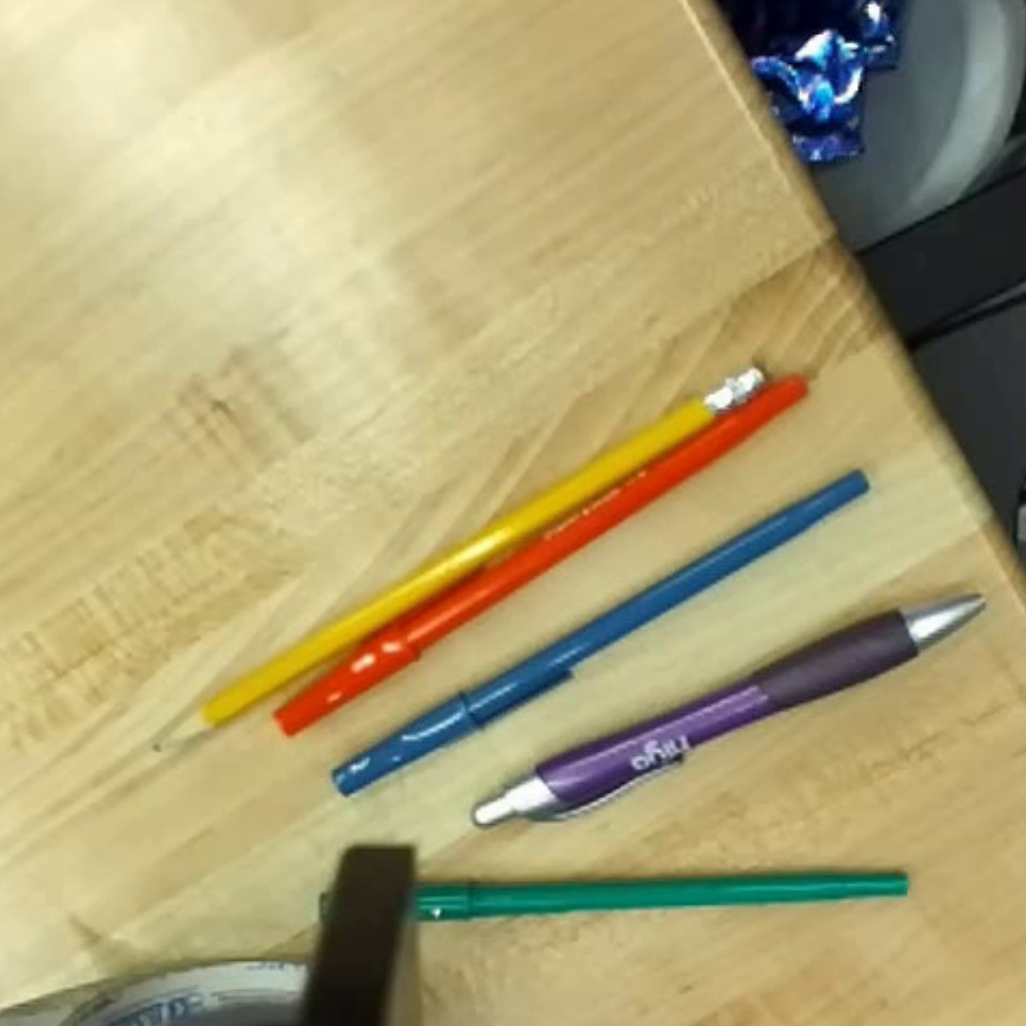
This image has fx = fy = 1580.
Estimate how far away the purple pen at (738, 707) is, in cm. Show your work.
Physical span ≈ 13.7 cm
Edge pixels: (475, 824), (981, 600)
Apparent span = √((981 - 475)² + (824 - 600)²) = 553 px
Depth = focal length · physical span / apparent span = 1580 · 13.7 / 553 = 39.1 cm
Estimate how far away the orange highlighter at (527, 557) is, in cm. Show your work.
Physical span ≈ 15.2 cm
Edge pixels: (278, 723), (799, 377)
Apparent span = √((799 - 278)² + (723 - 377)²) = 625 px
Depth = focal length · physical span / apparent span = 1580 · 15.2 / 625 = 38.4 cm
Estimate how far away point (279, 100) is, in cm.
35.6
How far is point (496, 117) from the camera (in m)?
0.357
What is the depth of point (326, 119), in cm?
35.7
